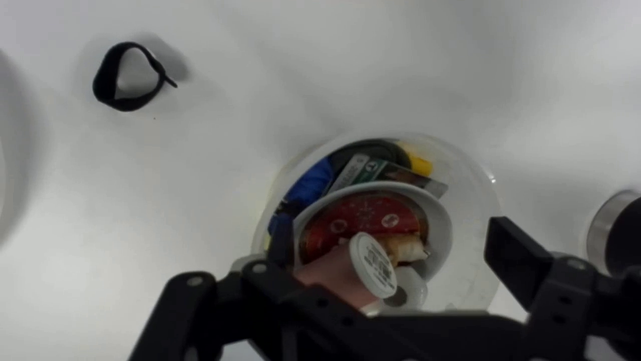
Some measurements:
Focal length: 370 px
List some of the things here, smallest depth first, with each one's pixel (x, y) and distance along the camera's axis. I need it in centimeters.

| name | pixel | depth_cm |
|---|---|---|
| black wristband | [104, 83] | 17.0 |
| blue plastic object | [312, 185] | 19.9 |
| black round object | [381, 149] | 20.9 |
| yellow plastic object | [422, 167] | 22.1 |
| white bowl | [439, 235] | 23.2 |
| clear plastic container | [464, 281] | 25.6 |

